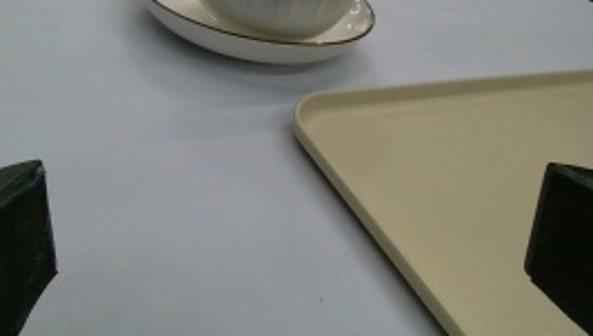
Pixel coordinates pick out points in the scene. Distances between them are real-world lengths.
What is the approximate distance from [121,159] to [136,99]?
0.053 meters

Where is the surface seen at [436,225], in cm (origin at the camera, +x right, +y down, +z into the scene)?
(6.8, 2.9, 24.8)

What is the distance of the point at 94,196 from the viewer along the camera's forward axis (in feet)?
0.677

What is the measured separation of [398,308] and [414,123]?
0.144 m

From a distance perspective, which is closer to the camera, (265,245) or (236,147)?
(265,245)

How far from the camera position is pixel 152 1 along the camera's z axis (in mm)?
299

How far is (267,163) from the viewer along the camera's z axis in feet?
0.833

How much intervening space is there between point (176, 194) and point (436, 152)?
0.160 metres

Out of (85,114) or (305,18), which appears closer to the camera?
(85,114)

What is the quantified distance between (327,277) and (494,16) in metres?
0.438

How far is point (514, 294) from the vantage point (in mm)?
227

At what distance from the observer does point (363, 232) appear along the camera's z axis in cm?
23.3

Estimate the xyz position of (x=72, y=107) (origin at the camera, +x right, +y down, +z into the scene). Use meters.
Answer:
(-0.121, -0.032, 0.248)

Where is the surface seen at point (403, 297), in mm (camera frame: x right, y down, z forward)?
(44, 55, 210)

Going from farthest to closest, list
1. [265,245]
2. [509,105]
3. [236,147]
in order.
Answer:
[509,105] > [236,147] > [265,245]

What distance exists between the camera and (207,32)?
11.37 inches

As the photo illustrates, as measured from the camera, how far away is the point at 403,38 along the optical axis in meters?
0.432

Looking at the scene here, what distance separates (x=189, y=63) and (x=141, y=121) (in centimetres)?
7.3

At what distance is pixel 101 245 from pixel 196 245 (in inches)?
1.55

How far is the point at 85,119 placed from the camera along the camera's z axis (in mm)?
244

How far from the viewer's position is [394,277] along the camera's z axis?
217 millimetres

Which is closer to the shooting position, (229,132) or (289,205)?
(289,205)

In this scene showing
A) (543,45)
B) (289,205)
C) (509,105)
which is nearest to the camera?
(289,205)
